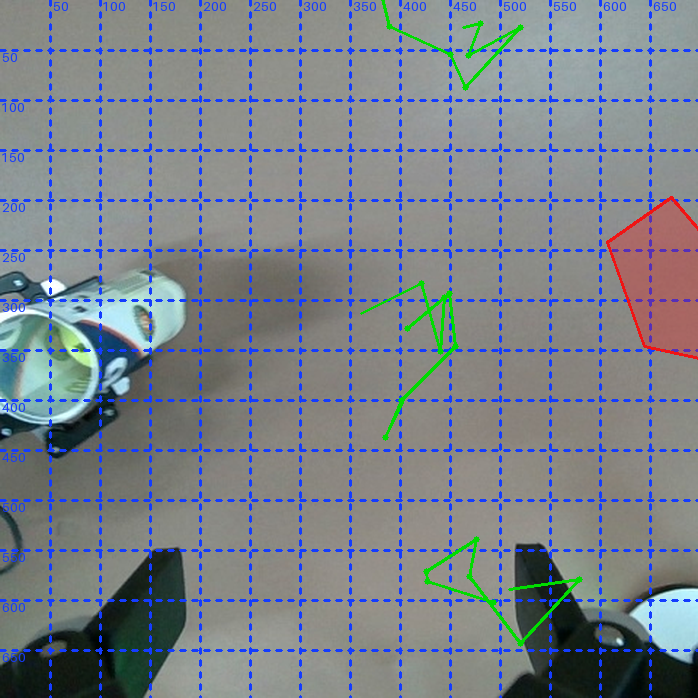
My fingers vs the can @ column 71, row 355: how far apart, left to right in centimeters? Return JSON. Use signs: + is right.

{"right_cm": -20}

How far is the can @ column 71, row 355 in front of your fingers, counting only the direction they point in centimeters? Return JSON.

{"answer_cm": 22}

